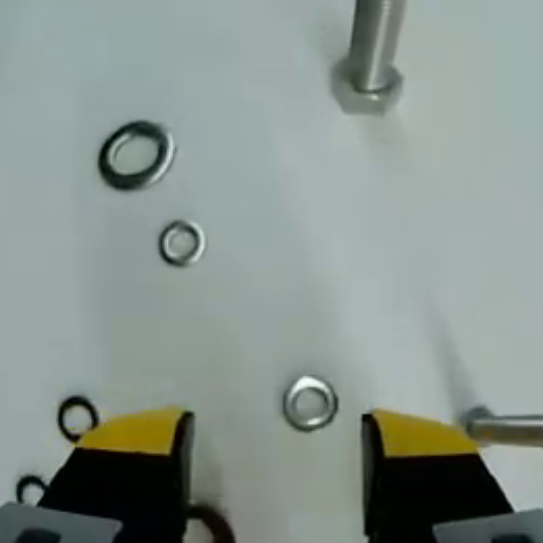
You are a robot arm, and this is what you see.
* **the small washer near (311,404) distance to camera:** 14 centimeters
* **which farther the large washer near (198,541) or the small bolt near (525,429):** the large washer
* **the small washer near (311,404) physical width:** 2 centimeters
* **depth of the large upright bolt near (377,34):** 16 centimeters
